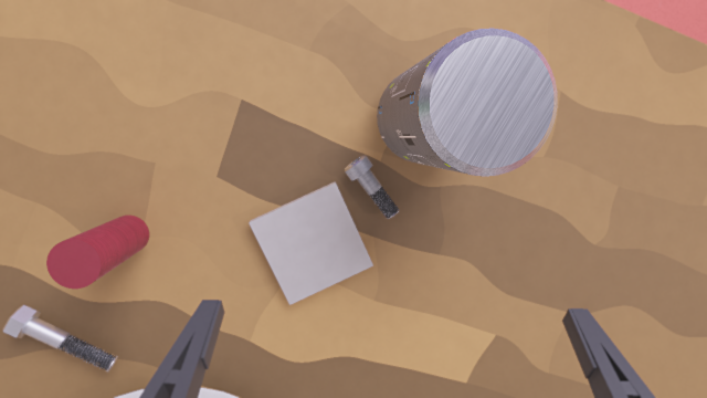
please estimate depth for the tile seen at (x=310, y=243)
(A) 163 millimetres (B) 1140 millimetres (C) 311 millimetres (D) 596 millimetres
Answer: (C) 311 millimetres
Tell me how far into the scene the spot at pixel (x=557, y=295) sits, measured from the camera.
(A) 348 millimetres (B) 755 millimetres (C) 1640 millimetres
Answer: (A) 348 millimetres
Compare the depth of the cylinder seen at (x=96, y=251) and the can seen at (x=472, y=105). Which is farther?
(A) the can (B) the cylinder
Answer: (B) the cylinder
camera distance: the spot at pixel (x=207, y=3) less than the spot at pixel (x=664, y=213)?
(A) Yes (B) No
Answer: (A) Yes
what depth is the bolt seen at (x=371, y=185) at
(A) 643 millimetres (B) 304 millimetres
Answer: (B) 304 millimetres
How long would a straight line from the can seen at (x=472, y=105) to the bolt seen at (x=371, y=185) be?
(A) 120 millimetres (B) 218 millimetres (C) 66 millimetres (D) 36 millimetres
Answer: (A) 120 millimetres
Give me the range from the camera to the spot at pixel (x=326, y=0).
(A) 299 millimetres (B) 649 millimetres
Answer: (A) 299 millimetres
